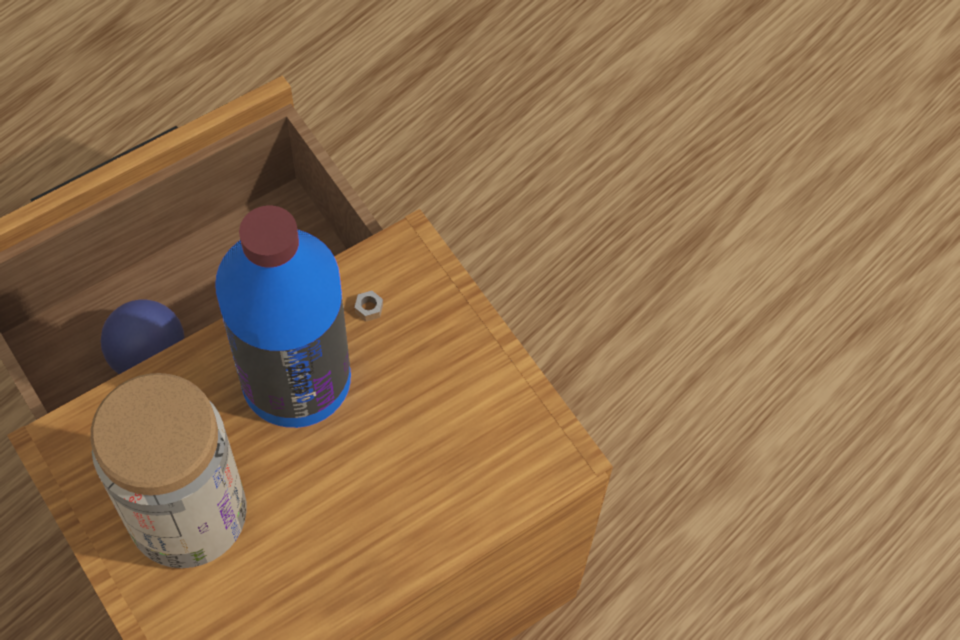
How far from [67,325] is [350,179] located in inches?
12.22

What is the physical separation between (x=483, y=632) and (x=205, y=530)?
28.1cm

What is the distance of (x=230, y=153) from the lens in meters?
1.082

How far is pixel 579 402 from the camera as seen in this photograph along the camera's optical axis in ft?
4.015

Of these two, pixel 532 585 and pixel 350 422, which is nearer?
pixel 350 422

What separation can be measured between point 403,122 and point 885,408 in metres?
0.474

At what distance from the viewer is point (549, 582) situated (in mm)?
1063

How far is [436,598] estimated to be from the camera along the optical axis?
92.2cm

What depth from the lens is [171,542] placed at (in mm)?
853

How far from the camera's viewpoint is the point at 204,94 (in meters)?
1.350

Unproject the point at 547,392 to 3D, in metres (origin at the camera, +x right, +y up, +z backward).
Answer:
(0.042, -0.045, -0.956)

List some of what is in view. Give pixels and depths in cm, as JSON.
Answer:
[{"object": "ball", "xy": [138, 333], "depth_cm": 103.3}, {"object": "bottle", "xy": [284, 320], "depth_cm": 82.6}]

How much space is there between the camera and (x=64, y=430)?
36.89 inches

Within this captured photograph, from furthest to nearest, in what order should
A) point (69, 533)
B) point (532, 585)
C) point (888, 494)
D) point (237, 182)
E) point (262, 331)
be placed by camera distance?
point (888, 494), point (237, 182), point (532, 585), point (69, 533), point (262, 331)

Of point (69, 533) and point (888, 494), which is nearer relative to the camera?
point (69, 533)

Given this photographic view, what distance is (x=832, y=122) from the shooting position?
135.4 centimetres

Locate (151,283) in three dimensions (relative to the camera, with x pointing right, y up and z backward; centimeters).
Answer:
(-23.8, 2.6, -111.4)

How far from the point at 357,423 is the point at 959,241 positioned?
61.3 centimetres
